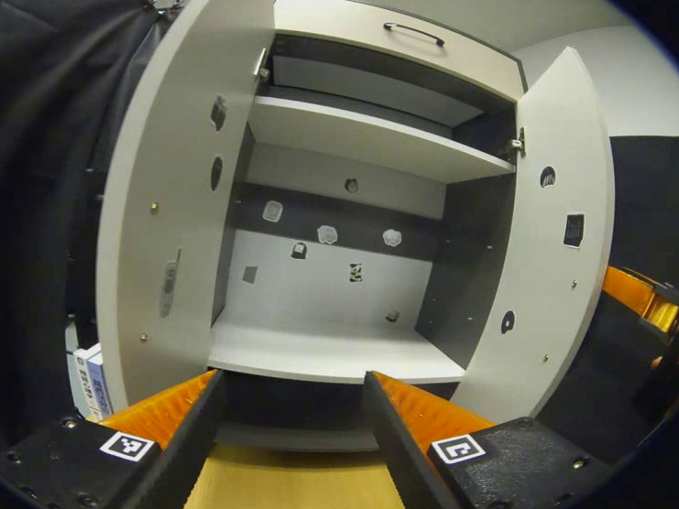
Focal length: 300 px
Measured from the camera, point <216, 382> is 123 millimeters away.
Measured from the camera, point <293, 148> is 606 millimeters away.
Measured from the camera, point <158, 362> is 185 millimeters away.
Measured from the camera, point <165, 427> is 75 millimeters away.
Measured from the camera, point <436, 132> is 651 millimeters away.
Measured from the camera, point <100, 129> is 468 millimeters away.
